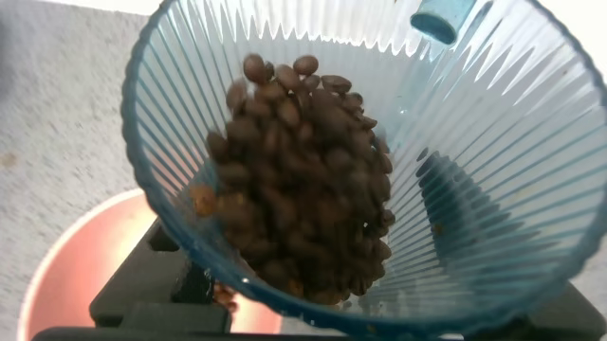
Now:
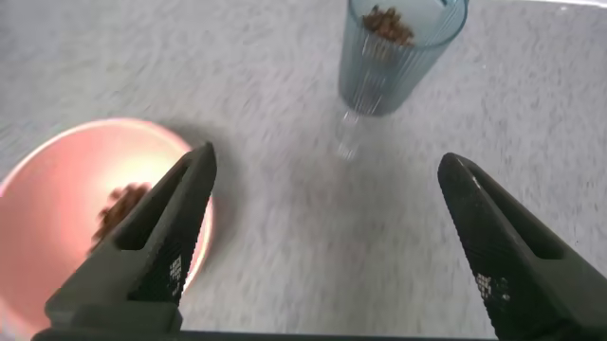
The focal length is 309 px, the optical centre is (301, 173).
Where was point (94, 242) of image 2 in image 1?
hidden
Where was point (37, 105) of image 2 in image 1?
[60, 153]
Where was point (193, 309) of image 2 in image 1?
out of view
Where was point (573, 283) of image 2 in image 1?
on the gripper
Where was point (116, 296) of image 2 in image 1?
on the gripper
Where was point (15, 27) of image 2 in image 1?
[37, 68]
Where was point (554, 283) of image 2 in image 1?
on the gripper
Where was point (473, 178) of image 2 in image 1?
on the gripper
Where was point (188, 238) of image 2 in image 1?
on the gripper
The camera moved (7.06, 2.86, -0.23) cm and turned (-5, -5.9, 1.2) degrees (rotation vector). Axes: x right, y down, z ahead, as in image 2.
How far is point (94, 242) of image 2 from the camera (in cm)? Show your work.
In image 1: hidden, so can't triangulate
Depth by eye ≈ 25.5 cm
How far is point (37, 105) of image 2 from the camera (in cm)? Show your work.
In image 1: (60, 153)
Lens distortion: small
Without the rotation = (60, 153) rotated by (5, 5.9, -1.2) degrees = (105, 132)
Disparity in x = 105 − 37 = 68 px
Pixels from centre = 105 − 301 = -196 px
Depth = (focal length × move right − pixels from centre × move ahead) / disparity = (309 × 7.06 − (-196) × (-0.23)) / 68 = (2181.54 − 45.08) / 68 = 2136.46 / 68 = 31.4 cm
